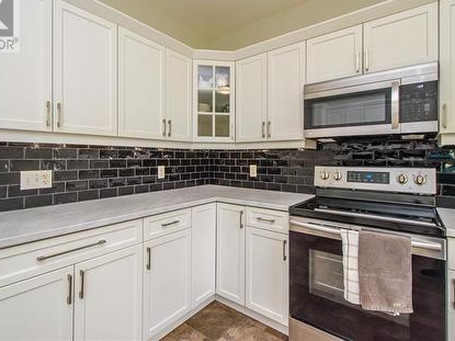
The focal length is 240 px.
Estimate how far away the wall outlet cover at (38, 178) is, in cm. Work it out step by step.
Endpoints: (19, 180), (52, 179)
Real size ≈ 20.5 cm
Size in pixels = √((52 − 19)² + (180 − 179)²) = 33 px
Depth = focal length × real size ÷ size in pixels = 240 × 20.5 ÷ 33 = 149.1 cm
